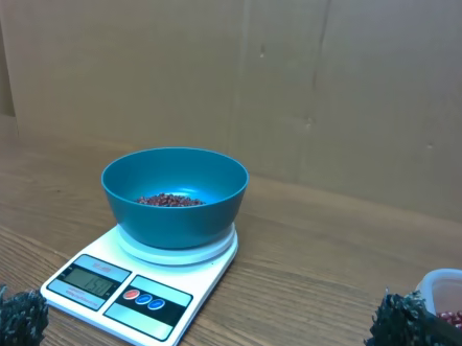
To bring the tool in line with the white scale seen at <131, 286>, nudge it left.
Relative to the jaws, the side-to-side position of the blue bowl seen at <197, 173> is 25 mm left.
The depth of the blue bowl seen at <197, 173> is 467 mm.
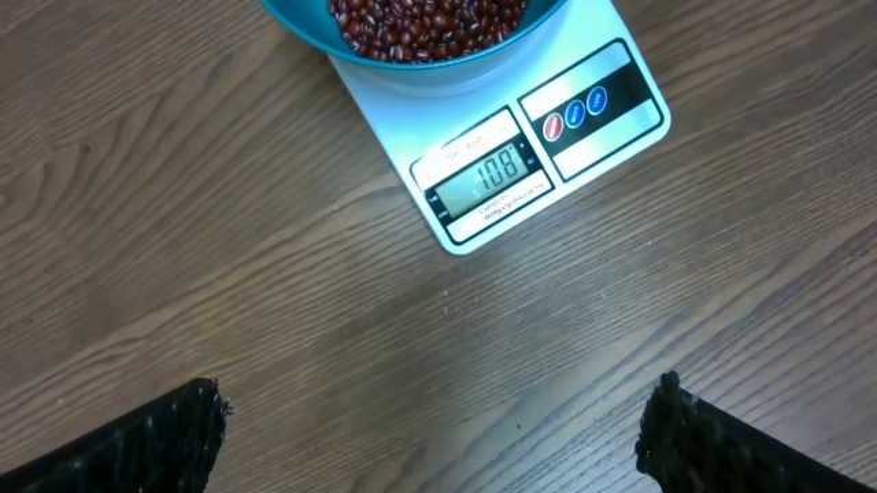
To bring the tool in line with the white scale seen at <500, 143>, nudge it right.
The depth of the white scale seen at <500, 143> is 256 mm.
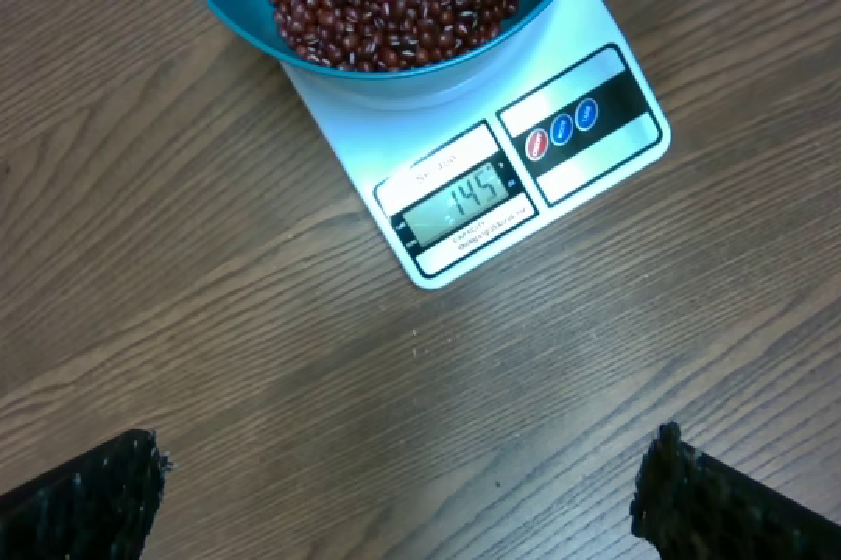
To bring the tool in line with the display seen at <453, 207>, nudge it right.
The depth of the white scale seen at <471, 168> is 257 mm.
